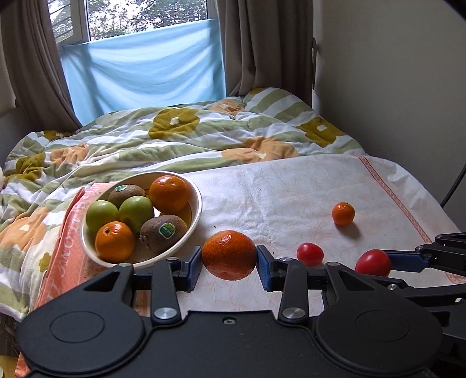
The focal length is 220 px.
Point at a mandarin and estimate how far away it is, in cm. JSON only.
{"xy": [229, 252], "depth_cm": 13.2}
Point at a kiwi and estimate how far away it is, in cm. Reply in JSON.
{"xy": [162, 231], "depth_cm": 25.8}
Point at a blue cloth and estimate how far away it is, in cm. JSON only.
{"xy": [174, 64], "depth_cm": 125.1}
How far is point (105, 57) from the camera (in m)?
1.07
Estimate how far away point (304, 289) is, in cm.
7.5
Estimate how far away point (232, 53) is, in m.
1.09
